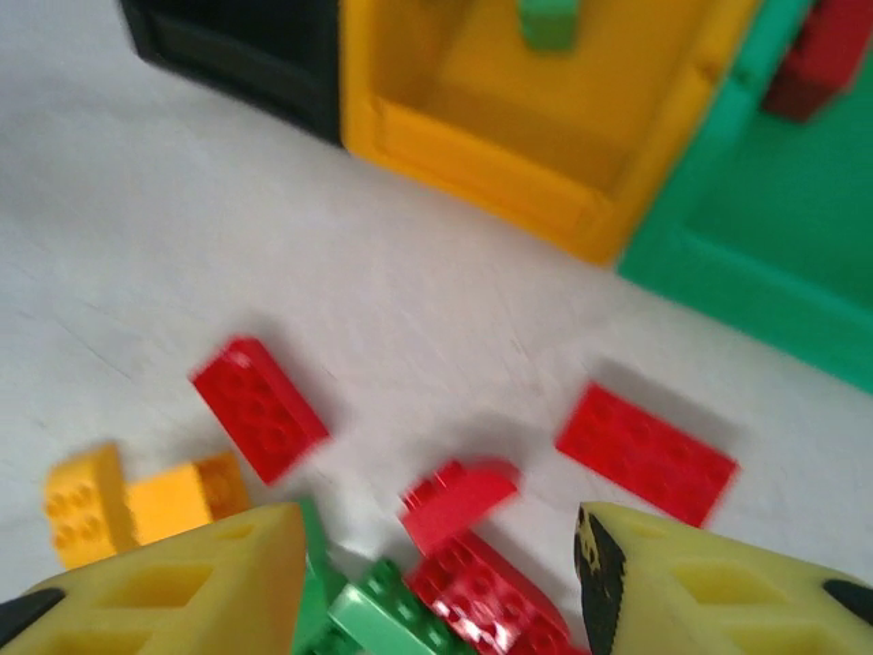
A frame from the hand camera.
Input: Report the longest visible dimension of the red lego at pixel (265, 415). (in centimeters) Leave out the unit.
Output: 6.1
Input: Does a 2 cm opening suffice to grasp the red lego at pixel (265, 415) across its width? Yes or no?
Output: No
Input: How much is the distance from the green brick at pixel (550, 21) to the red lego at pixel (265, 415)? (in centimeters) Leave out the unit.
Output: 20.8
